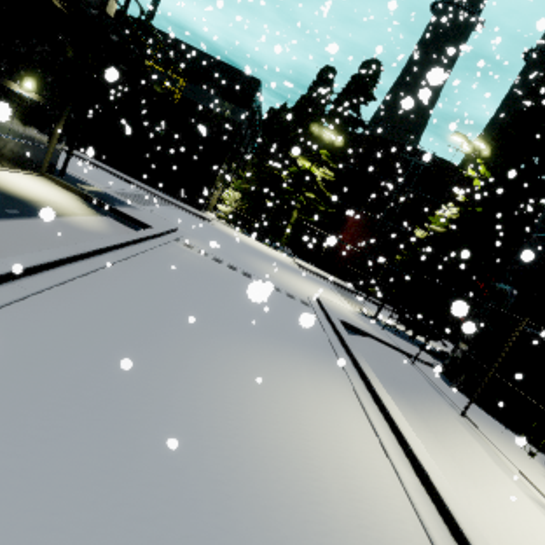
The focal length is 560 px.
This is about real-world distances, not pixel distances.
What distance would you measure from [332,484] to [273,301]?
13.5 m

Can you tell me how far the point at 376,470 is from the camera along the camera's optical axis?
8692 mm

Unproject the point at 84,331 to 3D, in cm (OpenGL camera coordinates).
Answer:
(-289, -92, -822)

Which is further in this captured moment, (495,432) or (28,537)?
(495,432)

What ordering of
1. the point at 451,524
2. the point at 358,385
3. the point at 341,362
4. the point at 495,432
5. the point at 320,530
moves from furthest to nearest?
the point at 495,432
the point at 358,385
the point at 341,362
the point at 451,524
the point at 320,530

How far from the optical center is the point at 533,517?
10.3 metres

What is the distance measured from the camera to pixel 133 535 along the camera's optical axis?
4.25 meters

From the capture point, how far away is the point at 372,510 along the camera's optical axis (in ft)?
23.5

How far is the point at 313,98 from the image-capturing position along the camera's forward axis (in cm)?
5425

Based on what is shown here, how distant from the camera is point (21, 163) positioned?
20196 mm

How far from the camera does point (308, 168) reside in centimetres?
4838

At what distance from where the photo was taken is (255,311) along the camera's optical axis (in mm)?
16907

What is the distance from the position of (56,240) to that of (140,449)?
32.4ft

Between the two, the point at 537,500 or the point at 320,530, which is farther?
the point at 537,500

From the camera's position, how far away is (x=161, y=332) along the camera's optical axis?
1011 centimetres

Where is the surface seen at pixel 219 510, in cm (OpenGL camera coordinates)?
(-53, -239, -528)

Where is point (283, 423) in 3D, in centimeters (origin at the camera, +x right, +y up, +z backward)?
(16, -242, -869)

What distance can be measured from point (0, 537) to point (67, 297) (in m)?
6.24

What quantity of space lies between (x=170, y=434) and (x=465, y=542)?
160 inches

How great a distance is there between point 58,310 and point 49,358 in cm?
203

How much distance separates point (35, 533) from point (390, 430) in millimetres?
8485

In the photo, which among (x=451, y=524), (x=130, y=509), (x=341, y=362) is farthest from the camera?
(x=341, y=362)

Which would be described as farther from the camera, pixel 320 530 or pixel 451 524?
pixel 451 524
